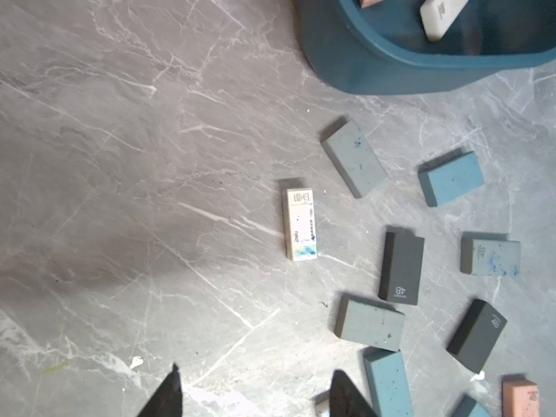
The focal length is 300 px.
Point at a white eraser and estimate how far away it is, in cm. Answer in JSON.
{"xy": [441, 8], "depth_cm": 20.1}
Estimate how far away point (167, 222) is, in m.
0.179
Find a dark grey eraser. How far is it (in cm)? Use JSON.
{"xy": [403, 246], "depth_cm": 20.3}
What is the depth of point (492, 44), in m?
0.209
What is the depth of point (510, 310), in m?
0.233
